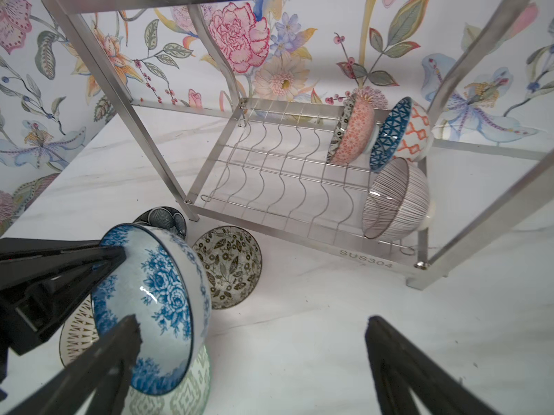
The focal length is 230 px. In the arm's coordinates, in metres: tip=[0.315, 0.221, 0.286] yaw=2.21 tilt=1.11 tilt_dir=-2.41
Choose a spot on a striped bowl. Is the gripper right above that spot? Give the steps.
Striped bowl: pixel (391, 191)
Spot straight below the gripper: (284, 363)
Gap right in the image ≈ 0.186 m
Gap up in the image ≈ 0.198 m
Image right, in the arm's axes = (cos(yaw), sin(yaw)) = (cos(2.21), sin(2.21)) = (-0.597, 0.803)
Image up, in the arm's axes = (-sin(yaw), cos(yaw)) = (-0.803, -0.597)
Move = gap right · image right + gap up · image up = 0.186 · (-0.597, 0.803) + 0.198 · (-0.803, -0.597) = (-0.270, 0.031) m
Target = tip + move = (0.315, 0.221) + (-0.270, 0.031) = (0.045, 0.252) m
Length of the move = √((-0.270)² + 0.031²) = 0.272 m
Lined up (within 0.02 m)? 0.272 ≥ 0.02, so no
